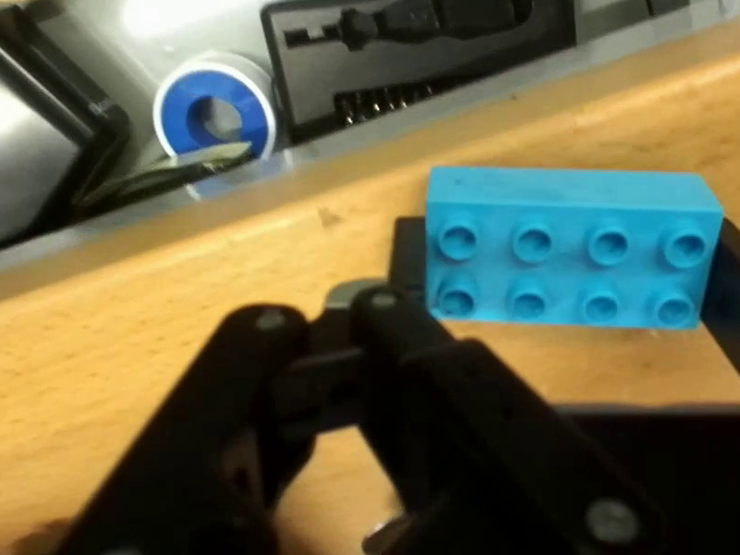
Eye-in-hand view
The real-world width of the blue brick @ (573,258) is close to 0.036 m.
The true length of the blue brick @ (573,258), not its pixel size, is 0.064 m.
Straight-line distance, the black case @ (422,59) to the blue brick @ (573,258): 0.153 m.
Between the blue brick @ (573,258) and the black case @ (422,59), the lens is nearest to the blue brick.
